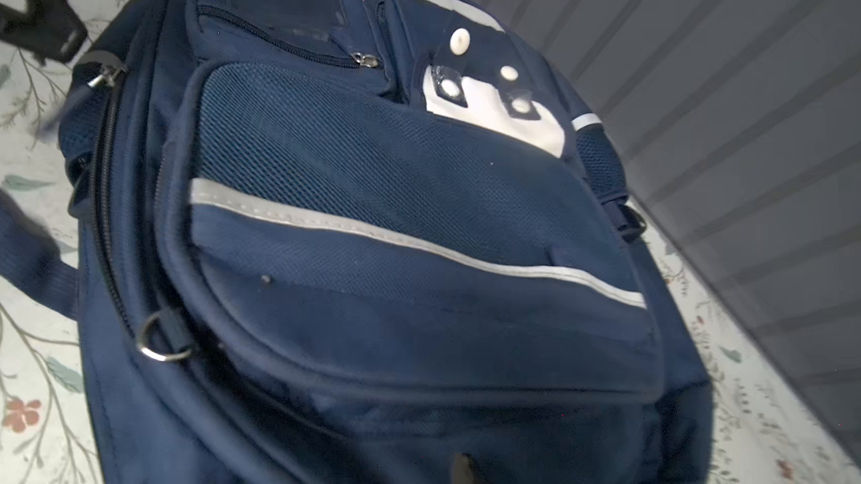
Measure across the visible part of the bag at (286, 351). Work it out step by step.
Actual size ≈ 37.3 cm
Edge pixels: (100, 457), (619, 163)
Size in the image = √((619 - 100)² + (457 - 163)²) = 596 px
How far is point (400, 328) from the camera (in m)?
0.116
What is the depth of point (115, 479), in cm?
11.9
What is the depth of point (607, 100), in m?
0.414
